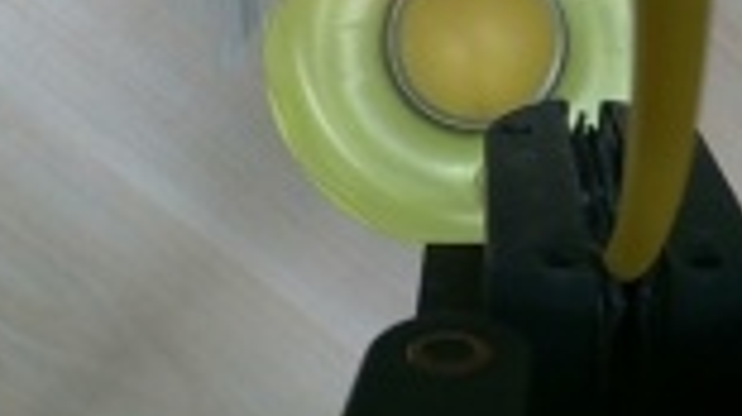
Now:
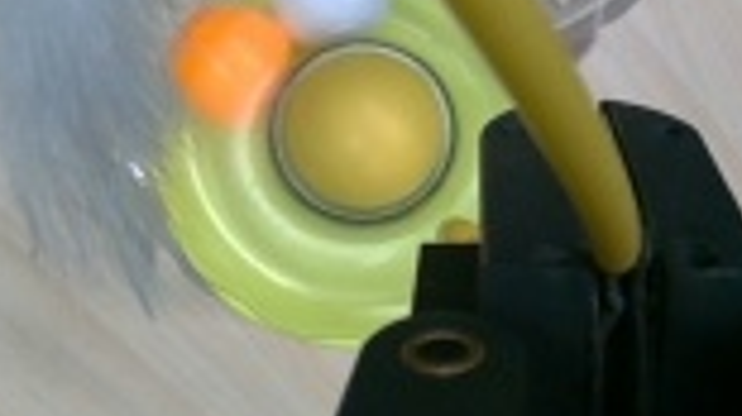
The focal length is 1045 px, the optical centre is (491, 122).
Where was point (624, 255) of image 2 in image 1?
on the gripper
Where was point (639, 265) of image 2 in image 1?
on the gripper
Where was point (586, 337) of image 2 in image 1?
on the gripper
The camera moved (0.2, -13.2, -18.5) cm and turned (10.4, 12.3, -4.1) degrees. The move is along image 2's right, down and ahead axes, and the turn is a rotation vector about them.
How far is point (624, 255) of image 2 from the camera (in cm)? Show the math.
In image 1: it moves with the camera, so can't triangulate
Estimated depth ≈ 8.3 cm
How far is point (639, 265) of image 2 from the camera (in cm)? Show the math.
In image 1: it moves with the camera, so can't triangulate
Estimated depth ≈ 8.3 cm
